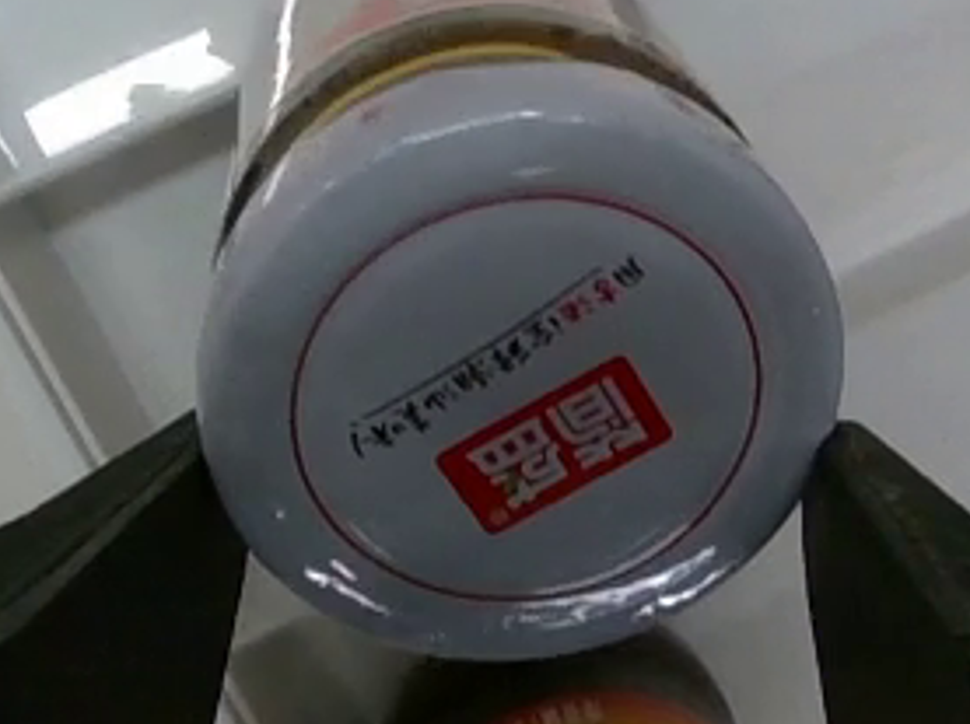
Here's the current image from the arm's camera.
| the printed lid at [516, 368] breadth (centimetres) | 6.0 |
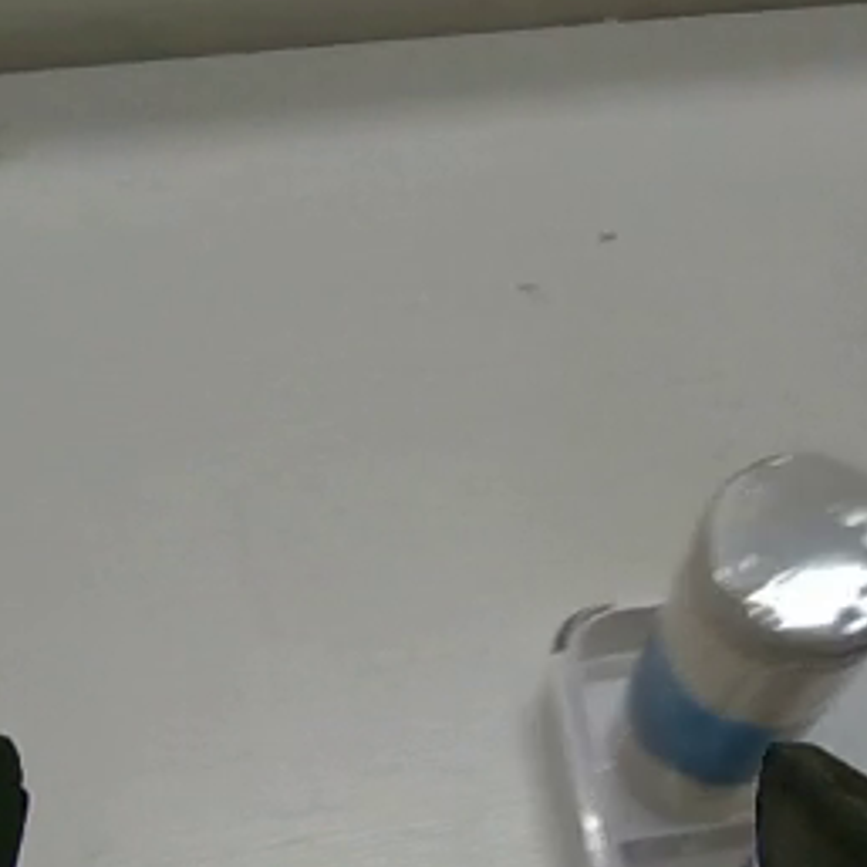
| the silver-lidded jar at [797, 571] breadth (centimetres) | 5.0 |
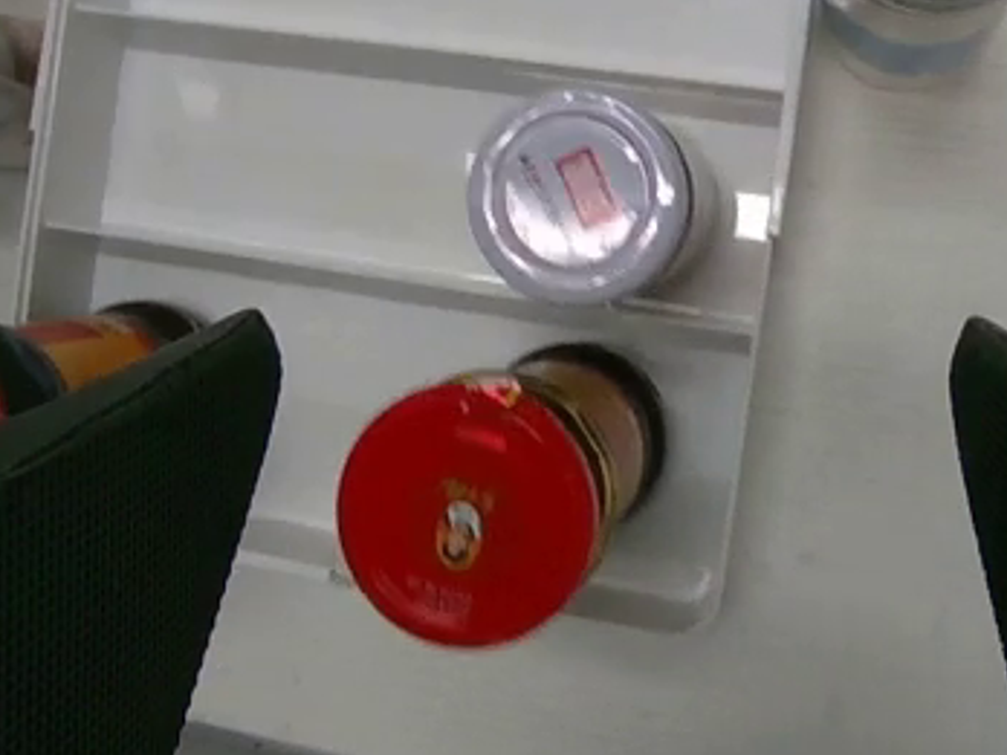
| the cap at [467, 501] breadth (centimetres) | 6.5 |
